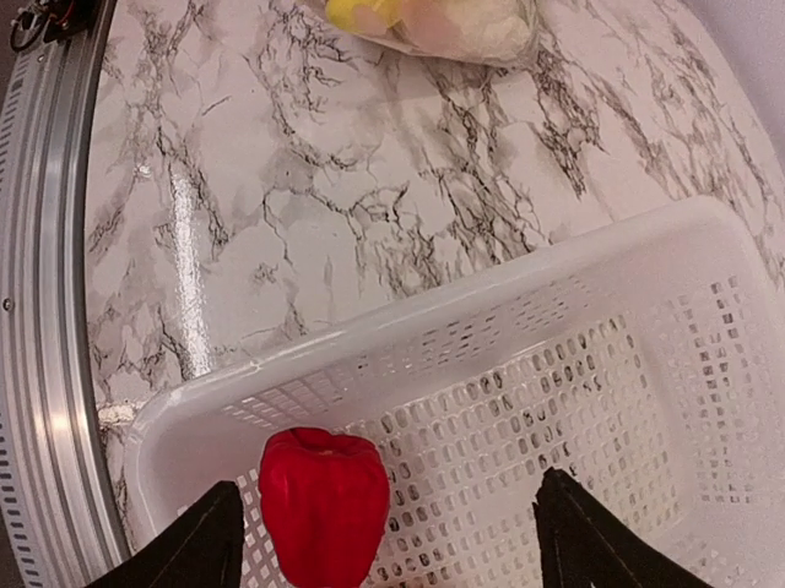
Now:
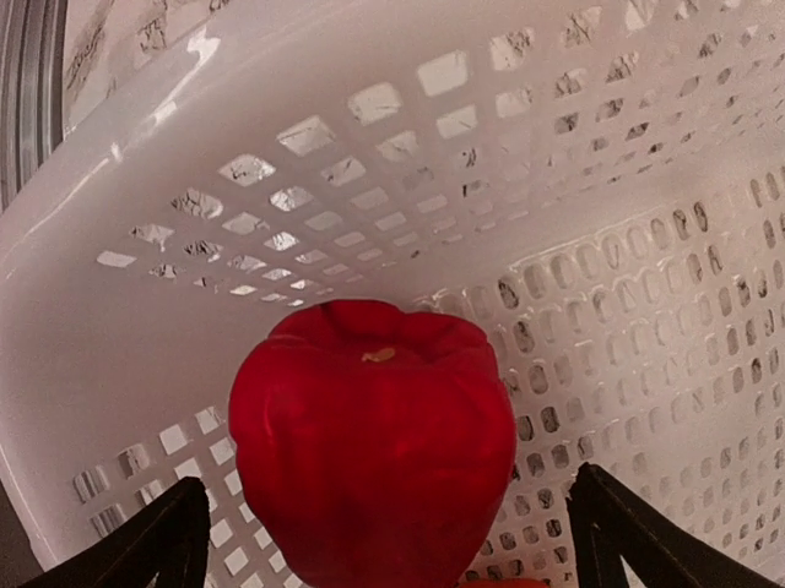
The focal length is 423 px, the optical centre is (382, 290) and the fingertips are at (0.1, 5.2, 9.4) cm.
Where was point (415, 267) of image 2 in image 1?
[336, 411]
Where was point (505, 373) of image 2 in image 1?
[386, 466]
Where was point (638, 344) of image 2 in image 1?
[463, 450]
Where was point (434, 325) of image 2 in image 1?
[347, 441]
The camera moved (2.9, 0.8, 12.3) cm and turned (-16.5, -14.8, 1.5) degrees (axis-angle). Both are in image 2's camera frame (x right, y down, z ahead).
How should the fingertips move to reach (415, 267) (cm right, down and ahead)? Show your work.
Match in image 1: (336, 411)
Lens distortion: small
With the camera's turn undone = (336, 411) rotated by (16.5, 14.8, -1.5) degrees = (448, 285)
Shift in x = 448 - 415 = 33 px
Pixels from centre = 448 - 382 = 66 px
Depth = (focal length · move right - pixels from centre · move ahead) / shift = (423 · 2.9 - 66 · 12.3) / 33 = (1226.7 - 811.8) / 33 = 414.9 / 33 = 12.6 cm
Right of the camera = (x - centre x) · depth / focal length = (415 - 382) · 12.6 / 423 = 1.0 cm
Down from the camera = (y - centre y) · depth / focal length = (267 - 290) · 12.6 / 423 = -0.7 cm
Offset = (right, down, depth) - fingertips = (1.0, -0.7, 12.6) - (0.1, 5.2, 9.4) = (0.9, -5.9, 3.2) cm
Between the fingers? no
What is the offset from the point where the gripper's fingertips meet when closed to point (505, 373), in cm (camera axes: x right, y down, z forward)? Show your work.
Match in image 1: (386, 466)
Lens distortion: too large to triangulate
Depth by eye ≈ 13.8 cm
Right of the camera ≈ 4.2 cm
Down from the camera ≈ 2.8 cm
Offset = (right, down, depth) - fingertips = (4.2, 2.8, 13.8) - (0.1, 5.2, 9.4) = (4.1, -2.4, 4.4) cm
Between the fingers? no
